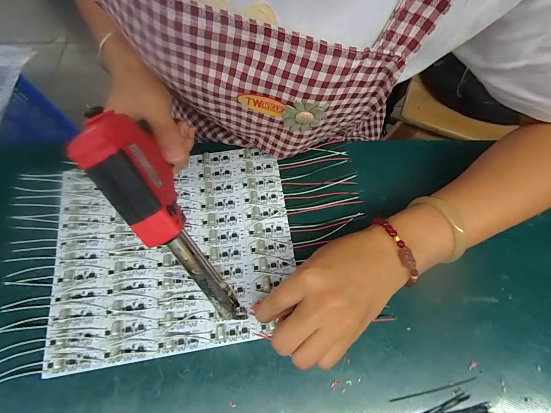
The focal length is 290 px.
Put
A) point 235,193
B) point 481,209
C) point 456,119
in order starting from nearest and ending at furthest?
point 481,209 < point 235,193 < point 456,119

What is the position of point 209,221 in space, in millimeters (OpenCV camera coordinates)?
(-69, 15, 302)

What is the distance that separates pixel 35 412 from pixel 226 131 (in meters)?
0.305

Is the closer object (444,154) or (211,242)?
(211,242)

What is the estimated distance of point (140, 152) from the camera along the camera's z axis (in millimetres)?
192

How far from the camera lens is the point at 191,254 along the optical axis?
0.215 meters

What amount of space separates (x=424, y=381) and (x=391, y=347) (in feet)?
0.122

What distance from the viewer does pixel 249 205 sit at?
309mm

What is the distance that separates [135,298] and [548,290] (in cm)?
40.9

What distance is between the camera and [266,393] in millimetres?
258

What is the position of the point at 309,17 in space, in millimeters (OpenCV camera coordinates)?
(22, -125, 184)

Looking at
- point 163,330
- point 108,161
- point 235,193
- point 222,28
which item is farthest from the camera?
point 235,193

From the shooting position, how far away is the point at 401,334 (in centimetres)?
27.5

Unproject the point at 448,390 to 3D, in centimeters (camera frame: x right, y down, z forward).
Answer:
(15.4, 16.3, 26.1)

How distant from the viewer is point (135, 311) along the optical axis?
0.897 feet

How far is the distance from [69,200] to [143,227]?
17.2 cm

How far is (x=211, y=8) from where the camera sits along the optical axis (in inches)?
7.37

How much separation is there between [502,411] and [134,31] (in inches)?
17.26

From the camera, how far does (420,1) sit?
170 millimetres

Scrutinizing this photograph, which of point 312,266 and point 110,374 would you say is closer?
point 312,266

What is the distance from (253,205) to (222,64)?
0.143 m

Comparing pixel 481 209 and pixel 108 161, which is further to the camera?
pixel 481 209

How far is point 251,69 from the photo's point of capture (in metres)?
0.215
